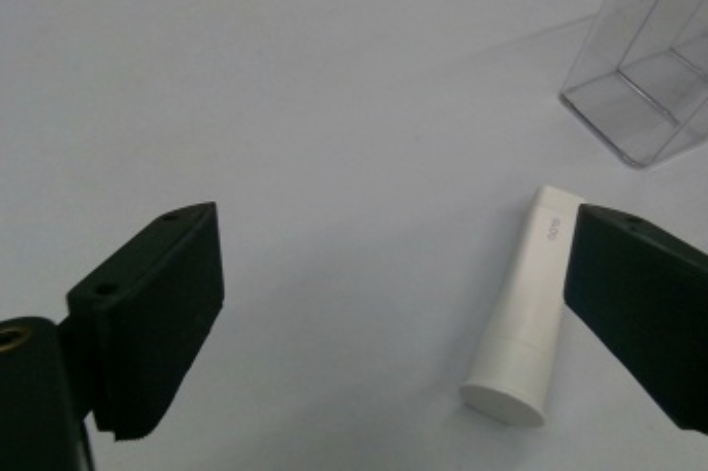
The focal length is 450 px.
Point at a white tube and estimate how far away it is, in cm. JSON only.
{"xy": [503, 389], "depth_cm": 13.5}
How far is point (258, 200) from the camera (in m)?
0.201
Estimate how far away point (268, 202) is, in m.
0.200
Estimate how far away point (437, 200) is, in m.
0.202
